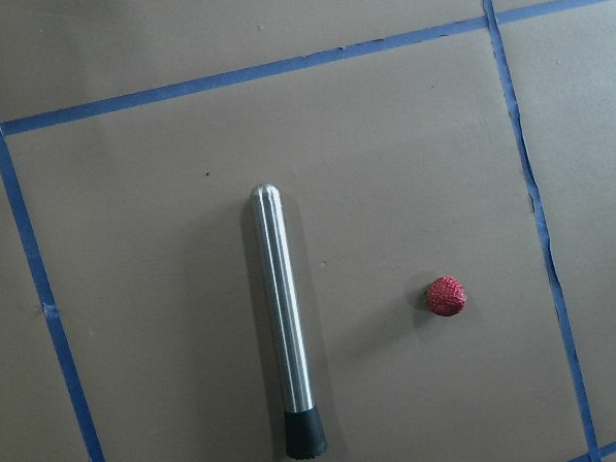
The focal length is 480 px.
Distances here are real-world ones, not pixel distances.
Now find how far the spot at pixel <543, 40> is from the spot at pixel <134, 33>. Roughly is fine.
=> 34 cm
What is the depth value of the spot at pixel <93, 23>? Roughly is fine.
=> 35 cm
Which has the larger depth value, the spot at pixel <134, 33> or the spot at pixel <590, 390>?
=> The spot at pixel <590, 390>
